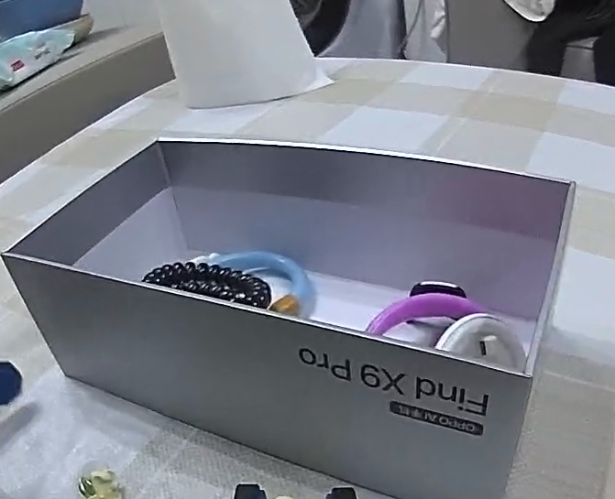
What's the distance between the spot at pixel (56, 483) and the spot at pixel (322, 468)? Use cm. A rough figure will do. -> 10 cm.
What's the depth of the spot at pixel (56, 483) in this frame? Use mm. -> 172 mm.
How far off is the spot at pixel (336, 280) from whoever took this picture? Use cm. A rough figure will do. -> 25 cm.
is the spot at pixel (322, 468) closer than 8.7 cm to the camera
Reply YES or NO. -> NO.
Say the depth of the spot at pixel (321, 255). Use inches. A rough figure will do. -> 10 in.
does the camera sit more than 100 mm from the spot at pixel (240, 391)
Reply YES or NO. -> YES.
